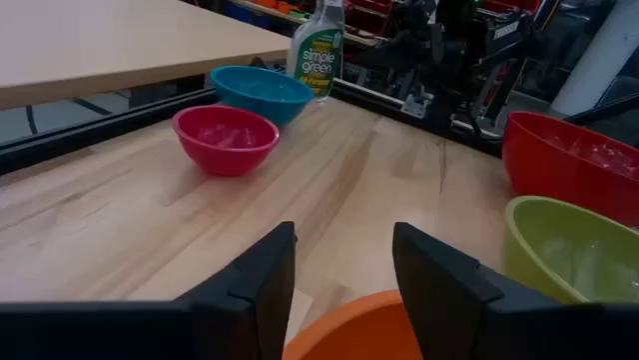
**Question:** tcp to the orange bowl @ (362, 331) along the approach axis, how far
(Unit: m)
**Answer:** Roughly 0.023 m.

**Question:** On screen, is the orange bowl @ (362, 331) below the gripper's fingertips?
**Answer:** Yes.

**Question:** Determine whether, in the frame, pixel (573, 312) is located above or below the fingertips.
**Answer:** Pixel (573, 312) appears below the fingertips in the frame.

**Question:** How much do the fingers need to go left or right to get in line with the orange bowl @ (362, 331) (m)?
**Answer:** 0.009 m right, more or less.

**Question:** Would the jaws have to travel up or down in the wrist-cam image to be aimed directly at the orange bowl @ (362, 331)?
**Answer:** Down, in its own frame.

